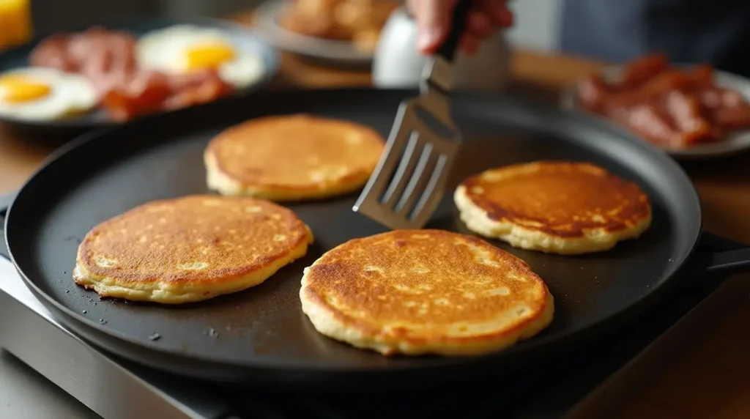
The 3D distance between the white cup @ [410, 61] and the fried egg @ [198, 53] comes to nineteen centimetres.
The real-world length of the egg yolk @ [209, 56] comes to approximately four centimetres.
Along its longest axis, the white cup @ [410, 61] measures nine centimetres.
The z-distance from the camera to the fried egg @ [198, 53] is ninety-three centimetres.
